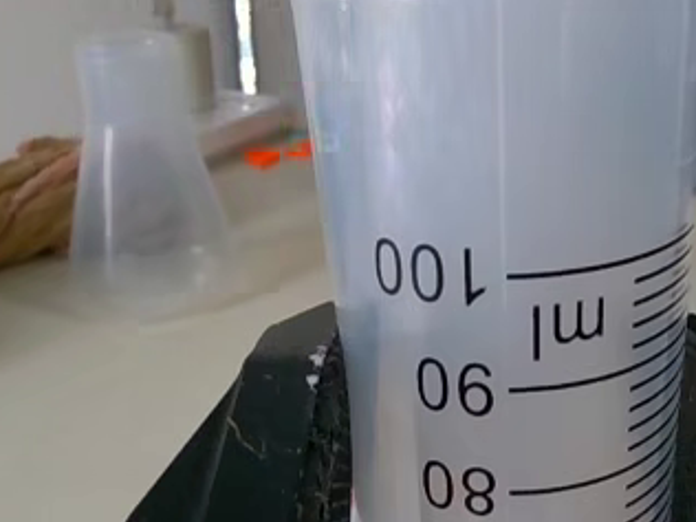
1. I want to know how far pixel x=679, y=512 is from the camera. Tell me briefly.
Estimated at 8.7 cm.
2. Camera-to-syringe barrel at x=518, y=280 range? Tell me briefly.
Roughly 7.0 cm from the viewpoint.
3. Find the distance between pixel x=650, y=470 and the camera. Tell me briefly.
Somewhere near 8.1 cm.
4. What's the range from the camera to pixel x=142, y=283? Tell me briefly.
About 43.3 cm.
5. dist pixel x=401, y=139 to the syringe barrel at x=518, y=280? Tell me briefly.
About 1.5 cm, straight-line.
